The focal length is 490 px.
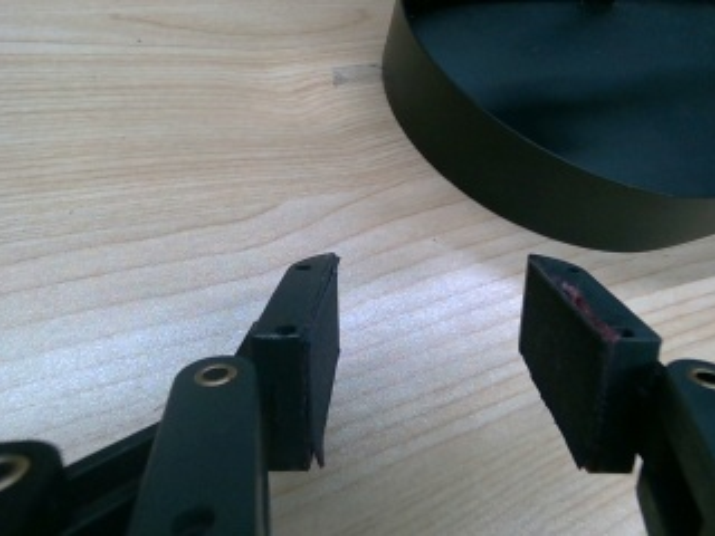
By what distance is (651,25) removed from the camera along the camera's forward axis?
24.4 centimetres

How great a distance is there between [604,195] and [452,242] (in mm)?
46

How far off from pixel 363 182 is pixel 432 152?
1.05 inches

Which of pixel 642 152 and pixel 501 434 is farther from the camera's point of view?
pixel 642 152

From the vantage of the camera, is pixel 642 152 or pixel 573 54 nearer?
pixel 642 152

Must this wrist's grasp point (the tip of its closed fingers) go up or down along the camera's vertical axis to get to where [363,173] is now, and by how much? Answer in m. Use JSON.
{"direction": "up", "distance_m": 0.039}

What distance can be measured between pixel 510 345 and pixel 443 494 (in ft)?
0.15

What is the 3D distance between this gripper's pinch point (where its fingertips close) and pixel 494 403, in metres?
0.04

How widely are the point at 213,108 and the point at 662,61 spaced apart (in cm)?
21.1

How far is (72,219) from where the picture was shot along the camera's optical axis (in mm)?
132

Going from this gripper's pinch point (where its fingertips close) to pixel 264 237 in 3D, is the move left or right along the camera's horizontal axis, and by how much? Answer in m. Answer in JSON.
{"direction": "left", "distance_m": 0.042}

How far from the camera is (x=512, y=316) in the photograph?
0.457 feet

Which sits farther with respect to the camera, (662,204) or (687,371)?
(662,204)

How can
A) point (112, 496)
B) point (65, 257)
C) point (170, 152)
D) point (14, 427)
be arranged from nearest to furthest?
point (112, 496), point (14, 427), point (65, 257), point (170, 152)

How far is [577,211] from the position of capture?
144mm

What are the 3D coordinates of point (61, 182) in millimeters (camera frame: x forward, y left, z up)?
(138, 81, 24)

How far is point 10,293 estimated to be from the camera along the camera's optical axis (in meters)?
0.12

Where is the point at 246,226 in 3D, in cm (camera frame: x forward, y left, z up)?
(14.0, 3.1, 1.2)

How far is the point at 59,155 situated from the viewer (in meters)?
0.14

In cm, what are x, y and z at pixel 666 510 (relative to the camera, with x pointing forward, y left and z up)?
(6.1, -4.1, -3.2)

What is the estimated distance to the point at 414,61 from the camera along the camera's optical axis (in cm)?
15.5

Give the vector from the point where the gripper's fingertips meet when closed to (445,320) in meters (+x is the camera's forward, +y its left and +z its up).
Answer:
(0.022, -0.009, -0.007)

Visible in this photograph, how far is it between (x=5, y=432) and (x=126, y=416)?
0.02m

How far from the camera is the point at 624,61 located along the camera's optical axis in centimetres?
21.9

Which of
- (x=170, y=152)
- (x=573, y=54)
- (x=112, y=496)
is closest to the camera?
(x=112, y=496)

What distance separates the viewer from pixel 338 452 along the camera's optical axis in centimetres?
11.1

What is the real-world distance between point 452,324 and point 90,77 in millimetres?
139
